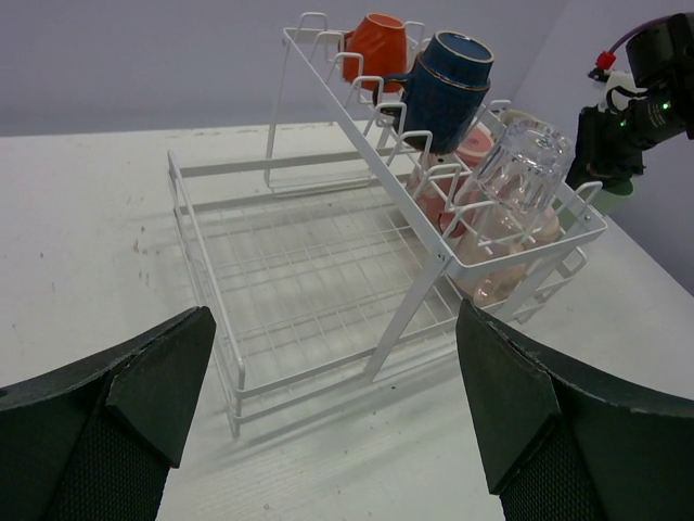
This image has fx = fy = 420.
Is the gap between the camera and the rack at (325, 271) smaller than 0.9m? Yes or no? Answer: Yes.
how far the rack at (325, 271) from point (235, 449)
Roughly is fine. Tell me briefly. Answer: My estimate is 0.24m.
Distance of point (126, 67) from the lens? Roughly is fine. Tell me briefly. Answer: The camera is 0.59m from point (126, 67).
